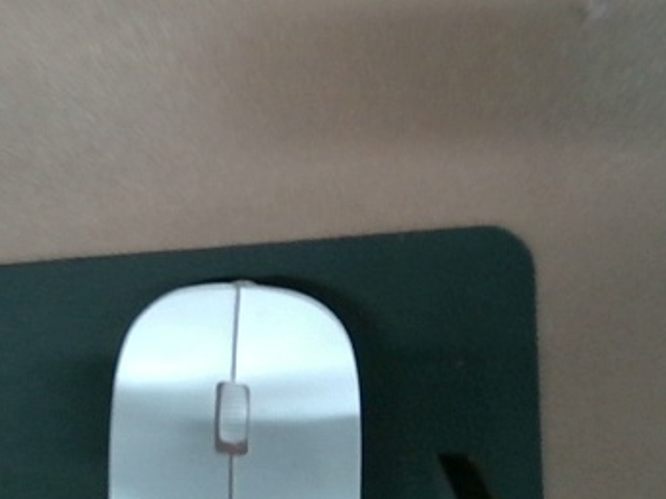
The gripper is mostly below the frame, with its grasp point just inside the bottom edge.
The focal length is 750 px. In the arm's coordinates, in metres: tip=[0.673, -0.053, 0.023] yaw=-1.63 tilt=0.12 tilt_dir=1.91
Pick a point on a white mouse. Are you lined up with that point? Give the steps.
White mouse: pixel (237, 474)
Spot straight below the gripper: (212, 489)
Offset right in the picture ≈ 0.006 m
Offset up in the picture ≈ 0.003 m
Picture right, in the arm's axes = (cos(yaw), sin(yaw)) = (cos(-1.63), sin(-1.63)) = (-0.059, -0.998)
Picture up, in the arm's axes = (-sin(yaw), cos(yaw)) = (0.998, -0.059)
Move = offset right × picture right + offset up × picture up = 0.006 × (-0.059, -0.998) + 0.003 × (0.998, -0.059) = (0.003, -0.006) m
Goal = tip + move = (0.673, -0.053) + (0.003, -0.006) = (0.676, -0.059) m
Distance to move = √(0.003² + (-0.006)²) = 0.007 m
Lined up (within 0.02 m)? 0.007 < 0.02, so yes
